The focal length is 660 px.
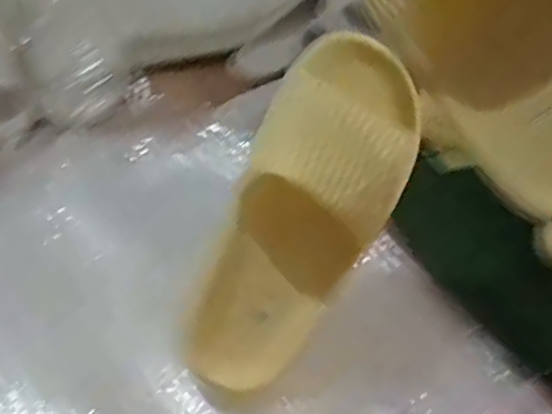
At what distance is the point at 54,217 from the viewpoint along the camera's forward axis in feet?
1.830

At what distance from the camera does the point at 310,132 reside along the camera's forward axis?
39.6 centimetres

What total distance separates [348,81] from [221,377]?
209 millimetres

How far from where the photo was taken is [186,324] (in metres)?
0.436

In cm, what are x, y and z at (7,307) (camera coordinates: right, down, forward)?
(-20.2, 7.6, 49.3)

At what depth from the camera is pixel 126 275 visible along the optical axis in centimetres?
53.8

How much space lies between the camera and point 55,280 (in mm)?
518

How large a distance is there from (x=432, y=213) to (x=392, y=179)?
0.797 feet

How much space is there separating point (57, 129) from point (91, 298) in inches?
9.43

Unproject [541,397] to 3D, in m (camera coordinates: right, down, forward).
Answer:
(0.191, 0.137, 0.485)

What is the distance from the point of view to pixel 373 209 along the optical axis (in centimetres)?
41.1

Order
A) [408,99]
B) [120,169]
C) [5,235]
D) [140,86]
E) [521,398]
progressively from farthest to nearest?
1. [140,86]
2. [120,169]
3. [5,235]
4. [521,398]
5. [408,99]

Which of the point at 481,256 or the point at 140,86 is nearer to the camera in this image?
the point at 481,256

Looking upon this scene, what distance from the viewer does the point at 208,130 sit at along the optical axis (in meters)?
0.663

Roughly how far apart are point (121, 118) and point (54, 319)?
276 mm

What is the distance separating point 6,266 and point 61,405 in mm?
138

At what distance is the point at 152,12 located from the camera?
46.21 inches

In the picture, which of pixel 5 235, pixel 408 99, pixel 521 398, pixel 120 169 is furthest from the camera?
pixel 120 169

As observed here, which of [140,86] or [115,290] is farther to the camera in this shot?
[140,86]

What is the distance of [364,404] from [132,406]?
0.512 ft

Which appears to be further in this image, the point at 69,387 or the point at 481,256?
the point at 481,256

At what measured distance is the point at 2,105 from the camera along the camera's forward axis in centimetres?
68.2

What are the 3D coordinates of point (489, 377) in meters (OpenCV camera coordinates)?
(0.156, 0.125, 0.492)
